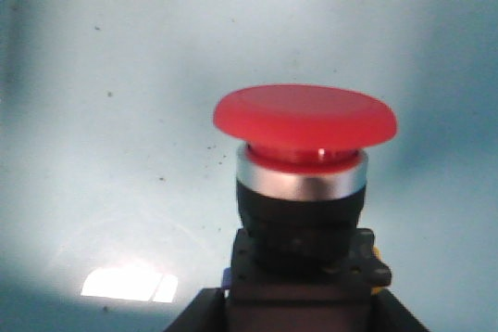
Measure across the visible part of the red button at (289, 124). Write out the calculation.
Real size ≈ 3.7 cm
Edge pixels: (216, 124), (395, 124)
Apparent size = 395 − 216 = 179 px
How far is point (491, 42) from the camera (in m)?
0.183
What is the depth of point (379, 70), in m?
0.181
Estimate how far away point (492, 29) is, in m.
0.182
